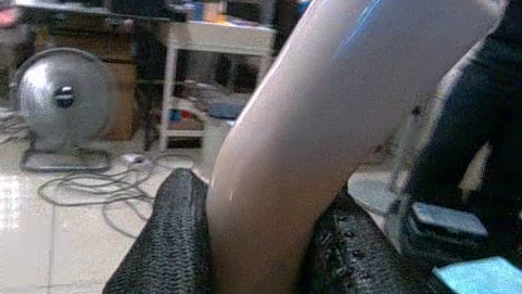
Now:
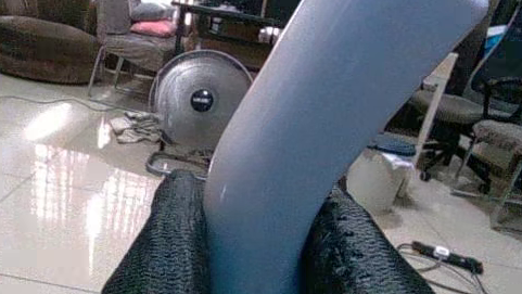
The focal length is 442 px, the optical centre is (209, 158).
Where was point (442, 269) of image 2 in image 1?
hidden
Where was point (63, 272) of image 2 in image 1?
out of view
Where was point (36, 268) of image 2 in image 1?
out of view
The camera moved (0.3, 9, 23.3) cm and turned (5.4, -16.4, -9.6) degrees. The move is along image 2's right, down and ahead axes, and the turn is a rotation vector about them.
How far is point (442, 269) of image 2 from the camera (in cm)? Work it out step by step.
Match in image 1: hidden, so can't triangulate
Depth ≈ 138.5 cm
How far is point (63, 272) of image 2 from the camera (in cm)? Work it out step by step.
Match in image 1: out of view, so can't triangulate
Depth ≈ 105.4 cm
